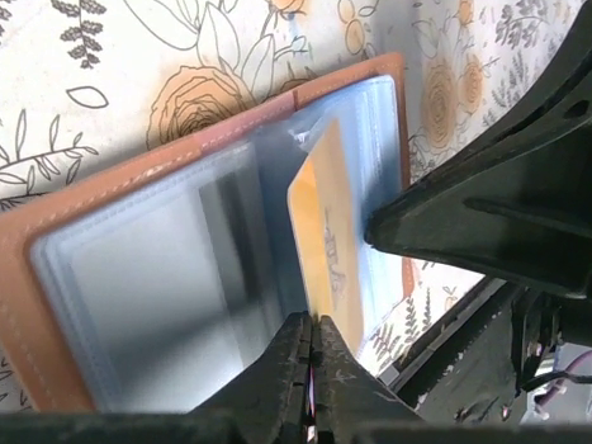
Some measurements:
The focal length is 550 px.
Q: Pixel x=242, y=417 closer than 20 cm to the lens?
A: Yes.
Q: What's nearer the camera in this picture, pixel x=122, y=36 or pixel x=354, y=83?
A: Pixel x=122, y=36.
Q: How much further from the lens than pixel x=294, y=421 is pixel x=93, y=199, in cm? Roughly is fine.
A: 4 cm.
